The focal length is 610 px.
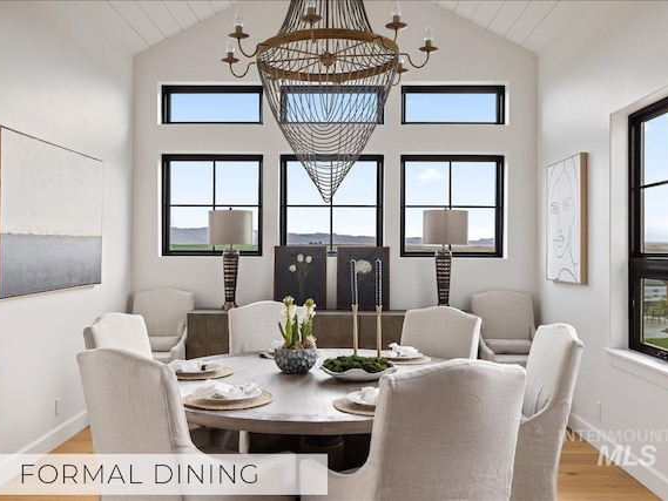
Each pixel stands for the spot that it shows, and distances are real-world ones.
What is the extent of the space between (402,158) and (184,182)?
6.16 feet

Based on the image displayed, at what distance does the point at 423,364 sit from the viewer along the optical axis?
9.85ft

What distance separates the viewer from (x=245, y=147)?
5.16m

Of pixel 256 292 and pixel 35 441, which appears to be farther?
pixel 256 292

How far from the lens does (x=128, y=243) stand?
506cm

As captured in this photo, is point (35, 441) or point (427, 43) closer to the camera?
point (427, 43)

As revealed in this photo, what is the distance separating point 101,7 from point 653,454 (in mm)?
4362

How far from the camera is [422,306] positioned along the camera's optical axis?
5.11 metres

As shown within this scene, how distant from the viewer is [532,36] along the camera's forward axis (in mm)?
4833

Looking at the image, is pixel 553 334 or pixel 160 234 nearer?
pixel 553 334

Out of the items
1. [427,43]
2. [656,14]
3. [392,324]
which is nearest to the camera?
[427,43]

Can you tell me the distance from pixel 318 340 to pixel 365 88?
2578 mm

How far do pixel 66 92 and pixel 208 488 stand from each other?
9.72ft

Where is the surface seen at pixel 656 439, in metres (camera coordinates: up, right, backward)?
(-0.97, 1.66, -3.17)

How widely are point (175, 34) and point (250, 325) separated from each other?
2819mm

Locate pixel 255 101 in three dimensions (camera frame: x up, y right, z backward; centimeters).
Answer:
(128, -67, -524)

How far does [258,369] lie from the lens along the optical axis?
2877 millimetres

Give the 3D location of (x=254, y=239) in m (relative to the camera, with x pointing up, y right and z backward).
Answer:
(0.09, -0.68, -5.25)

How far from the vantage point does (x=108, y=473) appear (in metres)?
2.04

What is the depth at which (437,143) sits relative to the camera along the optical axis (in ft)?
16.9

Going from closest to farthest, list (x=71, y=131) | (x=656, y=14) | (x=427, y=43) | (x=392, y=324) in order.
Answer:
(x=427, y=43)
(x=656, y=14)
(x=71, y=131)
(x=392, y=324)

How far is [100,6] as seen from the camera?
4.18 metres

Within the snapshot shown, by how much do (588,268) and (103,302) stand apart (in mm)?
3439
